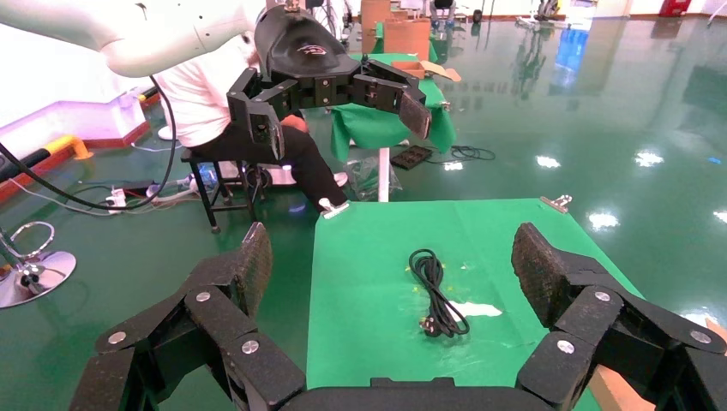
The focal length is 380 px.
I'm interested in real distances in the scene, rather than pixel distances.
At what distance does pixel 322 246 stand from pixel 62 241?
194.2cm

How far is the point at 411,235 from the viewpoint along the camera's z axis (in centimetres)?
82.5

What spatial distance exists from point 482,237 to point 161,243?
69.72 inches

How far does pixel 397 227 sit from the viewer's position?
2.788ft

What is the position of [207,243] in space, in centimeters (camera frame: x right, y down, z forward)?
(-83.9, 17.9, 196.8)

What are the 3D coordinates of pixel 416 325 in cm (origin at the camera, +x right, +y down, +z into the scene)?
(8.4, 19.3, 62.2)

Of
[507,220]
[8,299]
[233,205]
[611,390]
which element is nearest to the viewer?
[611,390]

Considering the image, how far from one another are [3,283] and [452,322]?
83.21 inches

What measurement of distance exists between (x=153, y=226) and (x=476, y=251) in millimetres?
1936

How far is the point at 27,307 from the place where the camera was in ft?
5.280

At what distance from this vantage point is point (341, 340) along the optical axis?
23.60 inches

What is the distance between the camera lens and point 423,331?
612 mm

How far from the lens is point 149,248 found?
1.937 meters

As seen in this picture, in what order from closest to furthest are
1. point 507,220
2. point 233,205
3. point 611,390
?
point 611,390
point 507,220
point 233,205

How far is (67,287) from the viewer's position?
1.711 metres

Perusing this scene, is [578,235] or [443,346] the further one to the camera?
[578,235]

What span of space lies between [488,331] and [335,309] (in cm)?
25.8

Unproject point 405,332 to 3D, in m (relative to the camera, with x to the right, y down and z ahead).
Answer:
(0.064, 0.201, 0.611)

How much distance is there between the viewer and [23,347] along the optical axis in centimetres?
145.1

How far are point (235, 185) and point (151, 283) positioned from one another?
755mm

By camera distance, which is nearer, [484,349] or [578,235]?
[484,349]

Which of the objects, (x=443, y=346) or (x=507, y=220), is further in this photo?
(x=507, y=220)

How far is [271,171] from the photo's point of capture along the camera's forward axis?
2.235 meters
